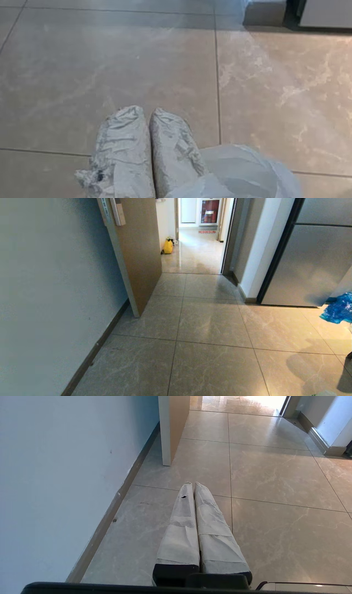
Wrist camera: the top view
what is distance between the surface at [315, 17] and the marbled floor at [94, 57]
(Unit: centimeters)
I get 65 cm.
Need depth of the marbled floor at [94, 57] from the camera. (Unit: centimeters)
The marbled floor at [94, 57] sits about 126 cm away.
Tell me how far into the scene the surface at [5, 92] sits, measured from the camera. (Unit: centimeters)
I'd say 113 cm.
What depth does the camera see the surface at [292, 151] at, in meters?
About 1.04 m from the camera.
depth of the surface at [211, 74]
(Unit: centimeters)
Depth: 124 cm.
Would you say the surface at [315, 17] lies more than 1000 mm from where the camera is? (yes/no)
Yes.
